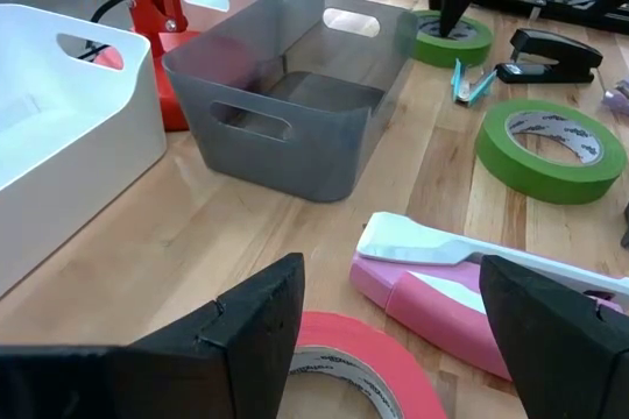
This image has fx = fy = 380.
1. What's the physical length of the black stapler near column 579, row 57? Report lengths in mm. Say it as you would aloud.
one hundred four millimetres
2. I'm about to grab the black stapler near column 579, row 57. How wide is it? Report lengths in mm. Say it as you would aloud.
fifty-five millimetres
3. I need to know which is nearer the camera, the pink-and-white stapler near column 416, row 261 or the black stapler near column 579, row 57.
the pink-and-white stapler
